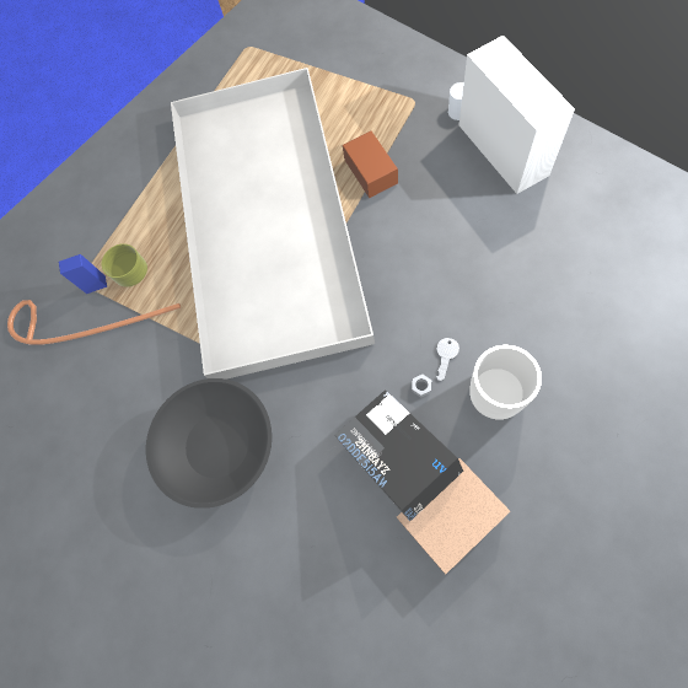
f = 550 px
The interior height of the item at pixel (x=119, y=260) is 20 millimeters.
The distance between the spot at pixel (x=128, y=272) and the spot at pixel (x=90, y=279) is 42 millimeters.
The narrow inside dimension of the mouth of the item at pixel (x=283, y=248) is 176 millimeters.
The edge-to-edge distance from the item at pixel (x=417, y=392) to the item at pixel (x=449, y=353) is 7 millimeters.
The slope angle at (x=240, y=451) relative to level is 2°.
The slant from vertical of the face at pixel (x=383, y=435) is 70°.
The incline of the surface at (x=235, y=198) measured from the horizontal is 0°.
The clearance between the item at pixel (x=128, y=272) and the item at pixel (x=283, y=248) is 60 millimeters.
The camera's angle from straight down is 21°.
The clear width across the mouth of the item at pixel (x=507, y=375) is 53 millimeters.
